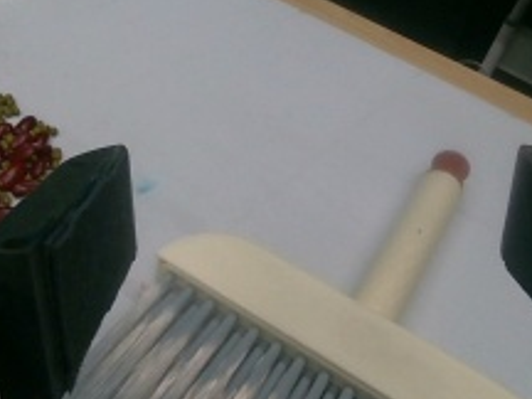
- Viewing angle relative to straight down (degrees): 49°
